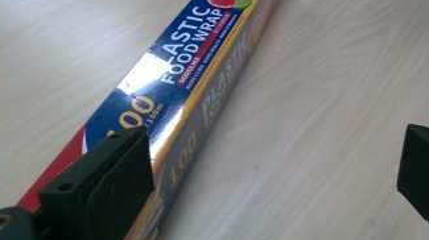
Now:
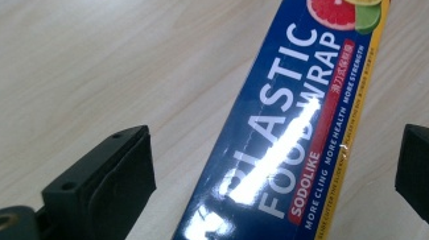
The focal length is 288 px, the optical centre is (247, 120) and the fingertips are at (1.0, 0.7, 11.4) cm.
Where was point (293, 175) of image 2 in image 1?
[182, 66]
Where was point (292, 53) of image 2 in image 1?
[193, 18]
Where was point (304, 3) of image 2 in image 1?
out of view
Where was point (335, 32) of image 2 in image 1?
[221, 9]
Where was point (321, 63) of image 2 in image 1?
[209, 22]
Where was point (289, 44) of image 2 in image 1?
[193, 14]
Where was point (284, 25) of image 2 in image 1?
[192, 7]
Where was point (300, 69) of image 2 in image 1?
[197, 24]
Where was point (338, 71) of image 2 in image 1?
[218, 25]
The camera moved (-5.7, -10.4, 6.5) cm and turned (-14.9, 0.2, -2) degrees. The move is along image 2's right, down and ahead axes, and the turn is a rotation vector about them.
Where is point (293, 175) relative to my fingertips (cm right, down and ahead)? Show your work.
In image 1: (182, 66)
Lens distortion: small
Without the rotation = (182, 66) rotated by (14.9, -0.2, 2) degrees = (179, -20)
Shift in y = -20 − 175 = -195 px
Pixels from centre = -20 − 120 = -140 px
Depth = (focal length × move down − pixels from centre × move ahead) ÷ shift = (288 × (-10.4) − (-140) × 6.5) ÷ (-195) = (-2995.2 − (-910)) ÷ (-195) = -2085.2 ÷ (-195) = 10.7 cm
Right of the camera = (x − centre x) × depth ÷ focal length = (293 − 247) × 10.7 ÷ 288 = 1.7 cm
Down from the camera = (y − centre y) × depth ÷ focal length = (175 − 120) × 10.7 ÷ 288 = 2.0 cm
Offset = (right, down, depth) − fingertips = (1.7, 2.0, 10.7) − (1.0, 0.7, 11.4) = (0.7, 1.3, -0.7) cm
If I closed now, would that point be between the fingertips? maybe
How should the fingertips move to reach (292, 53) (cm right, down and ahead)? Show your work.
In image 1: (193, 18)
Lens distortion: small
Without the rotation = (193, 18) rotated by (14.9, -0.2, 2) degrees = (190, -80)
Shift in y = -80 − 53 = -133 px
Pixels from centre = -80 − 120 = -200 px
Depth = (focal length × move down − pixels from centre × move ahead) ÷ shift = (288 × (-10.4) − (-200) × 6.5) ÷ (-133) = (-2995.2 − (-1300)) ÷ (-133) = -1695.2 ÷ (-133) = 12.7 cm
Right of the camera = (x − centre x) × depth ÷ focal length = (292 − 247) × 12.7 ÷ 288 = 2.0 cm
Down from the camera = (y − centre y) × depth ÷ focal length = (53 − 120) × 12.7 ÷ 288 = -3.0 cm
Offset = (right, down, depth) − fingertips = (2.0, -3.0, 12.7) − (1.0, 0.7, 11.4) = (1.0, -3.7, 1.3) cm
If I closed now, would that point be between the fingertips? no
